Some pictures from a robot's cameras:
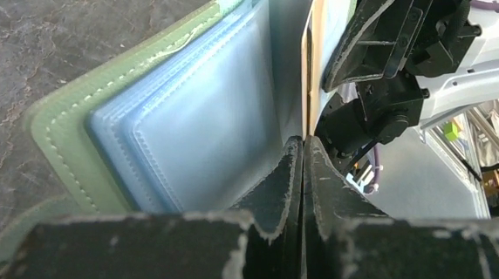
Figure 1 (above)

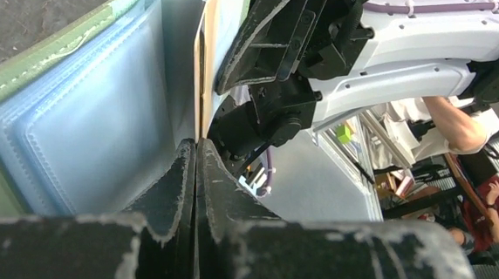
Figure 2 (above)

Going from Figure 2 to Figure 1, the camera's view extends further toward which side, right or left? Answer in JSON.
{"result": "left"}
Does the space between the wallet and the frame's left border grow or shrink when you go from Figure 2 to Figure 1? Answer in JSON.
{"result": "grow"}
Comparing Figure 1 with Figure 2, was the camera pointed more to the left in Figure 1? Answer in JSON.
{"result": "yes"}
